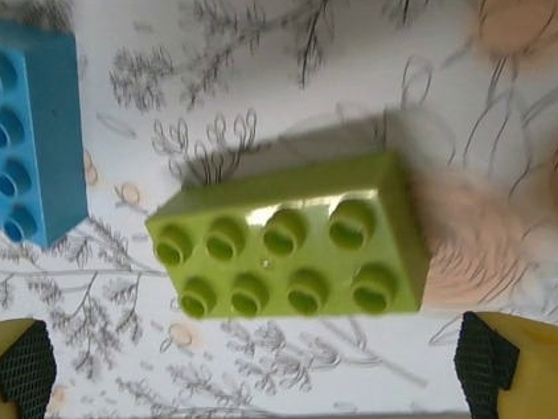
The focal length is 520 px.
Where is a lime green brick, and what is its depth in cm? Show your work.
Position in the image: (319, 239)
Edge pixels: (277, 172), (300, 315)
Span in the image = √((300 − 277)² + (315 − 172)²) = 145 px
Physical span ≈ 3.4 cm
Depth = focal length × physical span ÷ span in the image = 520 × 3.4 ÷ 145 = 12.2 cm
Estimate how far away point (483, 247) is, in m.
0.118
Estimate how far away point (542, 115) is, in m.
0.102
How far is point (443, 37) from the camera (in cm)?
10.4
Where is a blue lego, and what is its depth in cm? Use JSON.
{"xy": [8, 72], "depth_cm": 13.2}
